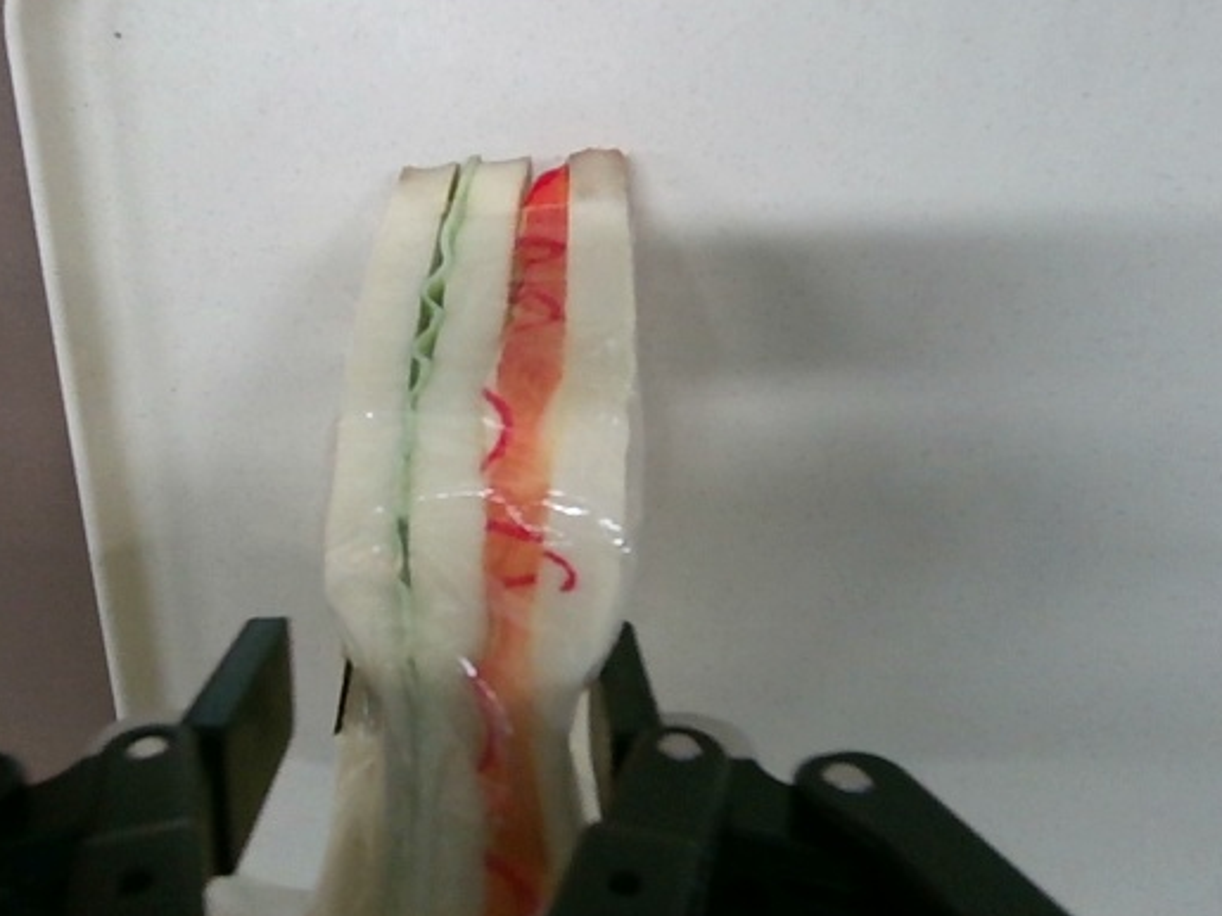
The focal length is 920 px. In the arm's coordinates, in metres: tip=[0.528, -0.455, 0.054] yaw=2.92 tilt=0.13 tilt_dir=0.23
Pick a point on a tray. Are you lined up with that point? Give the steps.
Tray: pixel (919, 51)
Spot straight below the gripper: (443, 660)
Offset right in the image ≈ 0.088 m
Offset up in the image ≈ 0.106 m
Image right, in the arm's axes = (cos(yaw), sin(yaw)) = (cos(2.92), sin(2.92)) = (-0.976, 0.220)
Image up, in the arm's axes = (-sin(yaw), cos(yaw)) = (-0.220, -0.976)
Move = offset right · image right + offset up · image up = 0.088 · (-0.976, 0.220) + 0.106 · (-0.220, -0.976) = (-0.109, -0.084) m
New position = tip + move = (0.528, -0.455) + (-0.109, -0.084) = (0.419, -0.539) m
Length of the move = √((-0.109)² + (-0.084)²) = 0.138 m
Lined up (within 0.02 m)? 0.138 ≥ 0.02, so no
